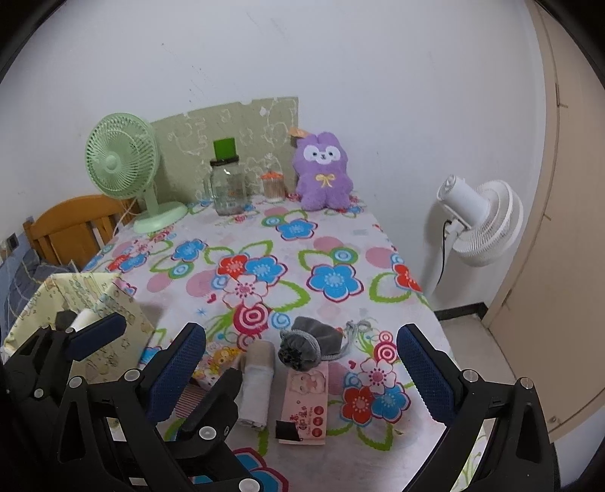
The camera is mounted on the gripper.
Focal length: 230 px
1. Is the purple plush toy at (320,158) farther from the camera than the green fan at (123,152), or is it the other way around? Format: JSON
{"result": "purple plush toy"}
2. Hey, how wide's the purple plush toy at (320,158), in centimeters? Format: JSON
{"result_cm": 11.8}
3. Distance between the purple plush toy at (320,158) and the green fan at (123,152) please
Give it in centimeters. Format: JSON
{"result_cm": 46.2}
